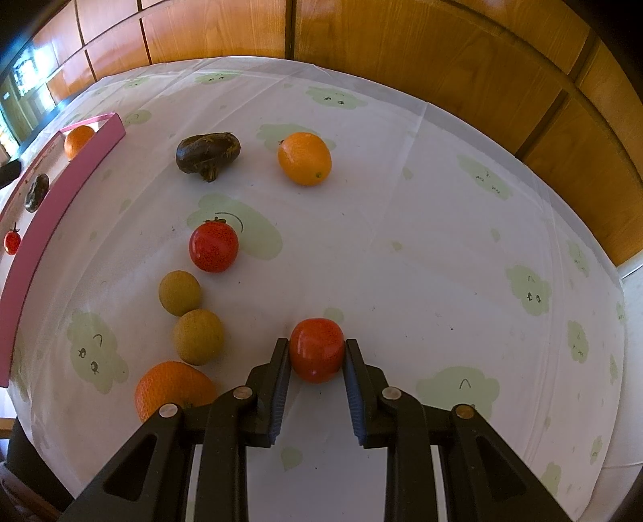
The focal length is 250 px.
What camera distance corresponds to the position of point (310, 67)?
9.52 inches

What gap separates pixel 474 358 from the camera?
0.419 feet

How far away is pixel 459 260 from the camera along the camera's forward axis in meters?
0.152

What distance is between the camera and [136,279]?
0.407 feet

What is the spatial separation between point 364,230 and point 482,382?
12.6 centimetres

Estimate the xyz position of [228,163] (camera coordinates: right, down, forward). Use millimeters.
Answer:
(-61, -81, 150)

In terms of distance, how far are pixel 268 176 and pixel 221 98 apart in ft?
0.478

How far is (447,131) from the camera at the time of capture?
0.213m

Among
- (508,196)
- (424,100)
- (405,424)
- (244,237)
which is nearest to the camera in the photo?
(405,424)

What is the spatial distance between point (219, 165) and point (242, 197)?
0.029 metres

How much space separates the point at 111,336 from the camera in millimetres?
109

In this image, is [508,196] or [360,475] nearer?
[360,475]

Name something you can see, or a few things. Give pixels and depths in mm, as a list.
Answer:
- tomato (316, 349): 104 mm

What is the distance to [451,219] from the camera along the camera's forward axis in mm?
164

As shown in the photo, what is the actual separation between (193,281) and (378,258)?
10.5cm

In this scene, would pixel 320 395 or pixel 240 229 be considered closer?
pixel 320 395

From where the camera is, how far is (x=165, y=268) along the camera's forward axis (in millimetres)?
129

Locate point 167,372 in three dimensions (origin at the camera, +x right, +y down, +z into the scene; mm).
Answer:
(-63, 39, 85)
